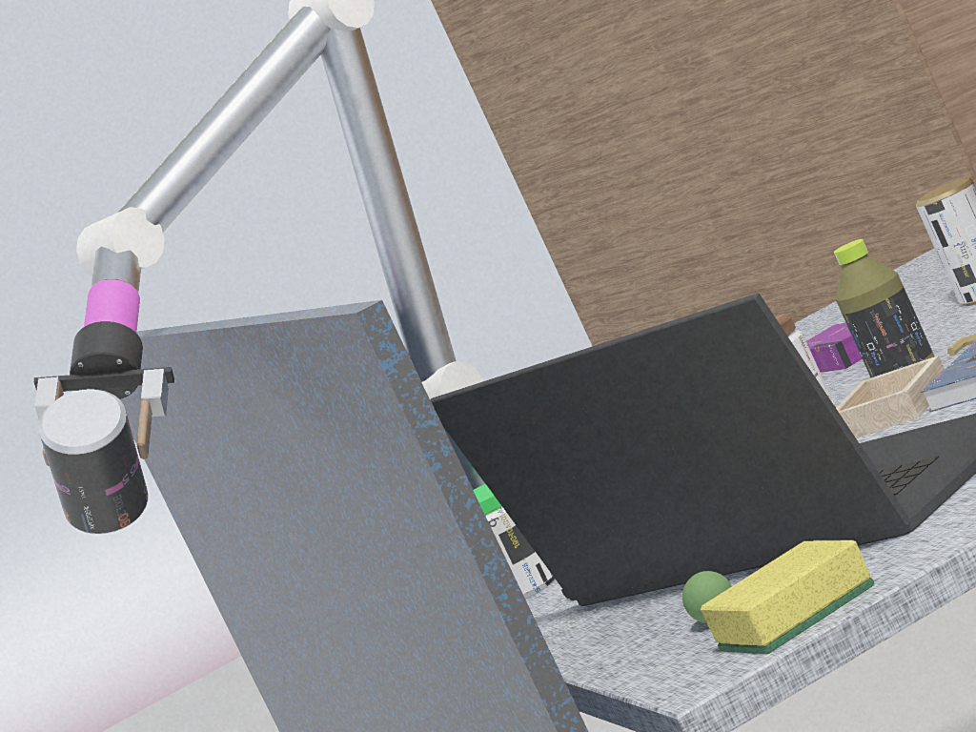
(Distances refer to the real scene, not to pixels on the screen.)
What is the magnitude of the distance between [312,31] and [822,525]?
2.448ft

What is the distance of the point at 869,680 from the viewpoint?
4.070 m

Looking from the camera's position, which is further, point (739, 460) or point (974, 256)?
point (974, 256)

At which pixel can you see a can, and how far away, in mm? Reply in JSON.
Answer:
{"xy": [93, 461], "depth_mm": 2051}

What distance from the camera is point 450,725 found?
1.964 m

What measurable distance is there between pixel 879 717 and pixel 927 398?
1.752m

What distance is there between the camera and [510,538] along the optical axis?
2.232 metres

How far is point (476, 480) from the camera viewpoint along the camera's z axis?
7.741 feet

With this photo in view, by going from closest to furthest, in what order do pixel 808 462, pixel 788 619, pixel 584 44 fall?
pixel 788 619
pixel 808 462
pixel 584 44

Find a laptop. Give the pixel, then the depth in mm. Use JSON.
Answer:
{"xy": [691, 456], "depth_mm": 1943}

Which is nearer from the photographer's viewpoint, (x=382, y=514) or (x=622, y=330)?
(x=382, y=514)

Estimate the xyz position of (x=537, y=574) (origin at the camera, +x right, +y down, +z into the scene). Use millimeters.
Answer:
(45, 189, 2240)

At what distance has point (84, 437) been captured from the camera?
204.8cm

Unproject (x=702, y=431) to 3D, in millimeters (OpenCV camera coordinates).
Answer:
(167, 51, 1920)

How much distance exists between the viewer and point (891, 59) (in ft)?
19.517

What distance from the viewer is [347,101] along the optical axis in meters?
2.353

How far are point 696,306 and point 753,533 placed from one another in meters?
5.021

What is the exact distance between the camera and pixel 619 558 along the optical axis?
205.9cm

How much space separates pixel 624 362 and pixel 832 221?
453.5cm
